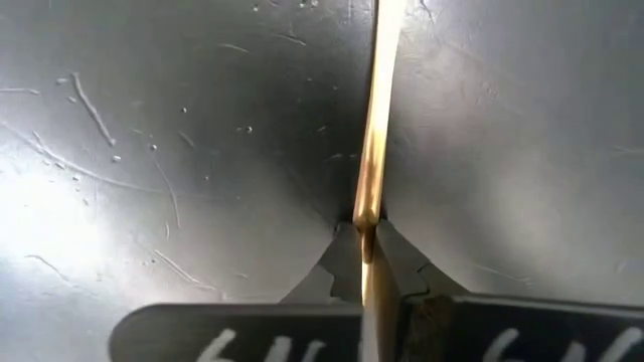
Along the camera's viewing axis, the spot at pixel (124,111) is 8.7 cm out.
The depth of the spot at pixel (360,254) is 8.0 cm.
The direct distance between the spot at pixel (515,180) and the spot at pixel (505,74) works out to 3.2 cm.
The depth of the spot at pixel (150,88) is 8.5 cm.
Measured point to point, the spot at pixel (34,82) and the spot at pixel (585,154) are 15.4 cm apart.
